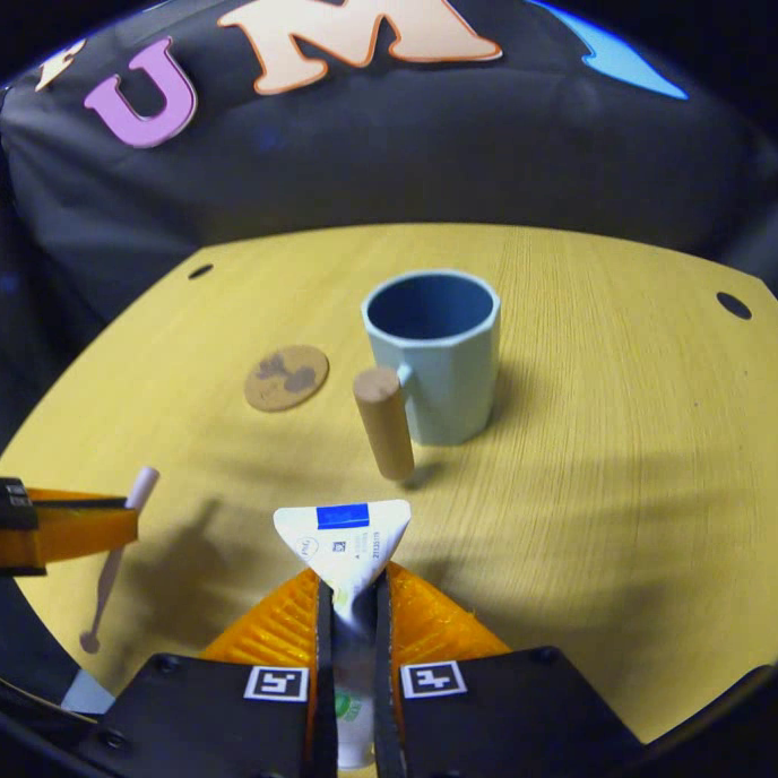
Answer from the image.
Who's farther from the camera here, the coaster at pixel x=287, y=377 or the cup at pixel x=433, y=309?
I think the coaster.

